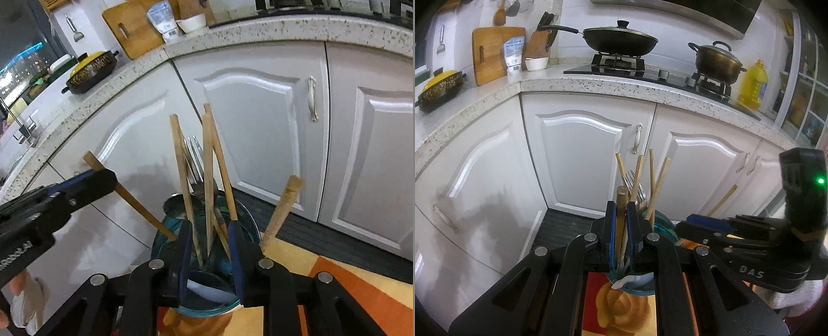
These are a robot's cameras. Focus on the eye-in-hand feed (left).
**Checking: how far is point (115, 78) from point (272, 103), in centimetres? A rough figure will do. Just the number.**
40

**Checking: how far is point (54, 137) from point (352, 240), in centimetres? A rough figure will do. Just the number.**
102

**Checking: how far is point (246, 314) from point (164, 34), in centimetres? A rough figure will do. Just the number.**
94

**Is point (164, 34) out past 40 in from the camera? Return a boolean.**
false

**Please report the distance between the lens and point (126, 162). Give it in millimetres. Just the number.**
542

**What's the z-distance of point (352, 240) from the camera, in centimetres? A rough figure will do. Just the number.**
57

